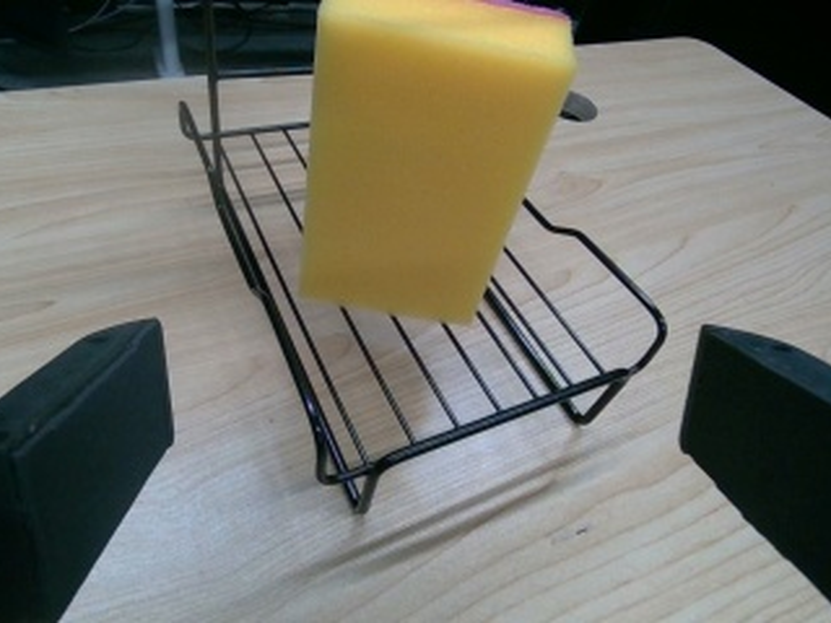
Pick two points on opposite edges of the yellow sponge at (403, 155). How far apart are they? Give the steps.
True span: about 6.9 cm
Edges: (309, 149), (537, 165)
Apparent span = sqrt((537 - 309)^2 + (165 - 149)^2) = 229 px
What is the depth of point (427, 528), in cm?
20.6
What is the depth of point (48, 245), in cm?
26.4
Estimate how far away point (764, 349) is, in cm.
8.1
